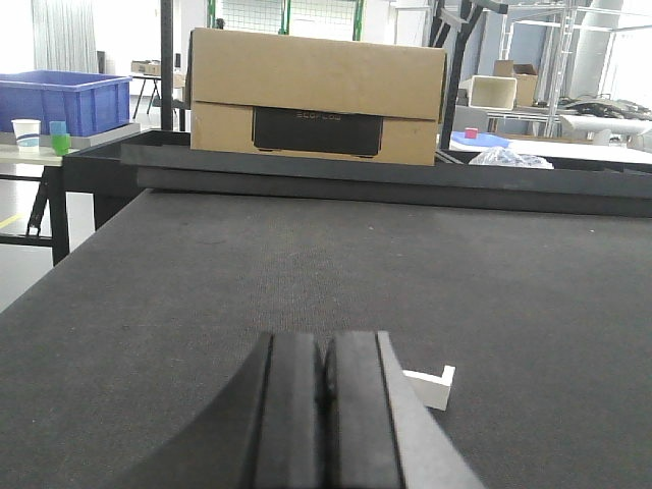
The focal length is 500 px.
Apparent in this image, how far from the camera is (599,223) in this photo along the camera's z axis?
919 mm

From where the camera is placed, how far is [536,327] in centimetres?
51.5

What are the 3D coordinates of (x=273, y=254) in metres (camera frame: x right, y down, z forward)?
(-0.054, 0.043, 0.656)

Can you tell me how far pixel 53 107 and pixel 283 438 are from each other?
1.543m

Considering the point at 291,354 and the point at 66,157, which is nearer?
the point at 291,354

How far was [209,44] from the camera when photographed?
887mm

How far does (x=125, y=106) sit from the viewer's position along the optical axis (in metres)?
1.711

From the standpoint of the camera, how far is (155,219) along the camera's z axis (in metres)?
0.768

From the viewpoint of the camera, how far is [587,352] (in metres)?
0.474

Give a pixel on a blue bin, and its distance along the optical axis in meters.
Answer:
[64, 100], 1.396 meters

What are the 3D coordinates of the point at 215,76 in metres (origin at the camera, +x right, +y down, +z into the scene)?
(-0.176, -0.255, 0.896)

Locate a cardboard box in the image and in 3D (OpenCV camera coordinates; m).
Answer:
(317, 97), at (0.004, -0.224, 0.913)

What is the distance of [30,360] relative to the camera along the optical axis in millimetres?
404

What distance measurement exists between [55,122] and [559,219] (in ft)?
3.916

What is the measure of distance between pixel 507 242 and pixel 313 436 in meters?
0.757

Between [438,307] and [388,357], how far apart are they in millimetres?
461

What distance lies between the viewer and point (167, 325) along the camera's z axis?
466 mm
